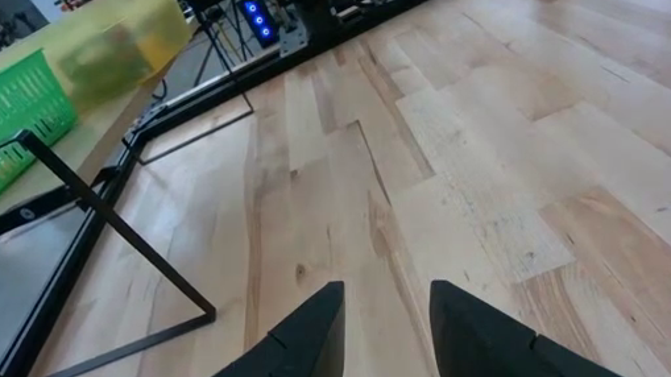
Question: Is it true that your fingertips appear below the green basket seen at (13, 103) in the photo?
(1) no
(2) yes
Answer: 2

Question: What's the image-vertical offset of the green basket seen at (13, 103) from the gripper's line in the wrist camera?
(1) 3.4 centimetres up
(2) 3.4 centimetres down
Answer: 1

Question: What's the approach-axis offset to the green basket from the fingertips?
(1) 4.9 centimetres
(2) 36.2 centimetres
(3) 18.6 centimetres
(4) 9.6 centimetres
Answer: 3

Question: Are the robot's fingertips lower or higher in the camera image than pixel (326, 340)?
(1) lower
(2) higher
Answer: 2

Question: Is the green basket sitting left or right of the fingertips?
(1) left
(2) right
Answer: 1

